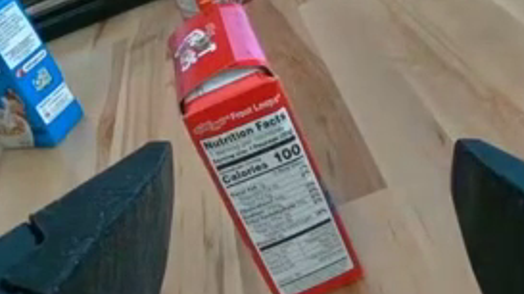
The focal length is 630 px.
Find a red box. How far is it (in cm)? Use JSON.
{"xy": [238, 114], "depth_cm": 23.5}
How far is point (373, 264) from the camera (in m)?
0.297
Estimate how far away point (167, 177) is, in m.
0.100
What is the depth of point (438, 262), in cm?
28.5
